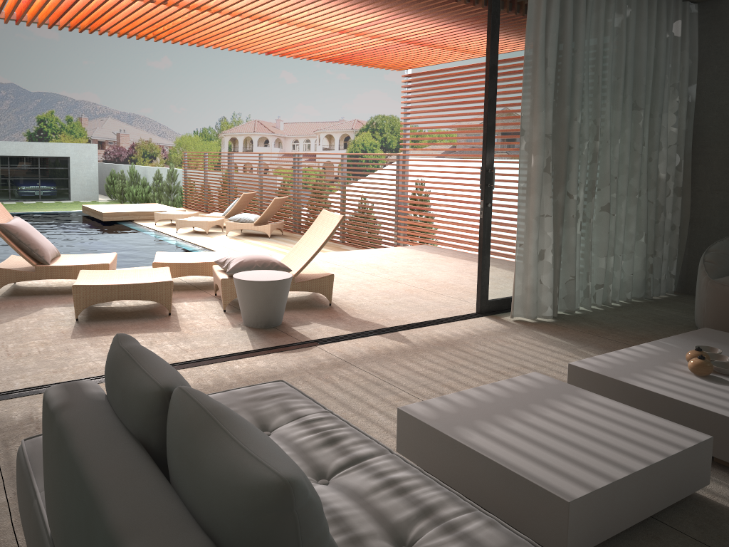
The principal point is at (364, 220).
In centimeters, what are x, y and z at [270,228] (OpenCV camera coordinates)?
(-189, 17, 1272)

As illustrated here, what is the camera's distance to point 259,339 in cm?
464

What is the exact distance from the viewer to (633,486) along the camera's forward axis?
2.21 m

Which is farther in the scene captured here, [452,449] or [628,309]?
[628,309]

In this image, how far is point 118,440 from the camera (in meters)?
1.27

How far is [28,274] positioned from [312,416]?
465 cm

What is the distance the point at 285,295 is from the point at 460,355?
150 cm

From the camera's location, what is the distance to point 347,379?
378cm

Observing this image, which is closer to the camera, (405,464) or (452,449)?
(405,464)

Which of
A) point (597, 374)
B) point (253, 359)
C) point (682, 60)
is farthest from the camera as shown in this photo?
point (682, 60)

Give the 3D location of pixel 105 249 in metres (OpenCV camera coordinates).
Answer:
(-4.47, 0.50, 10.84)

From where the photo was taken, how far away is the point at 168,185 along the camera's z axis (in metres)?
23.3

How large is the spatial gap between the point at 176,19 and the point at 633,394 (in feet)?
18.9

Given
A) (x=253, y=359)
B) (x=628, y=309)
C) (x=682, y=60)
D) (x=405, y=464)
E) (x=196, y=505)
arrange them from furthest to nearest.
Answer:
(x=682, y=60)
(x=628, y=309)
(x=253, y=359)
(x=405, y=464)
(x=196, y=505)

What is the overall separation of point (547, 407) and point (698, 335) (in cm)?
180

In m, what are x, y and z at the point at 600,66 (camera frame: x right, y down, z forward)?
(2.06, -1.34, 5.48)

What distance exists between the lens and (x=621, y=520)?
219 cm

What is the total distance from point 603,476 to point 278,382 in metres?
1.28

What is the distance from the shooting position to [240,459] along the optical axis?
962mm

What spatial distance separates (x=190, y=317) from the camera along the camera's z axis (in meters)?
5.24

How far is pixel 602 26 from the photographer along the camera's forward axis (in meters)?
5.46

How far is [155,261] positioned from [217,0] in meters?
2.59

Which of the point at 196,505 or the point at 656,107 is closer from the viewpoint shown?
the point at 196,505
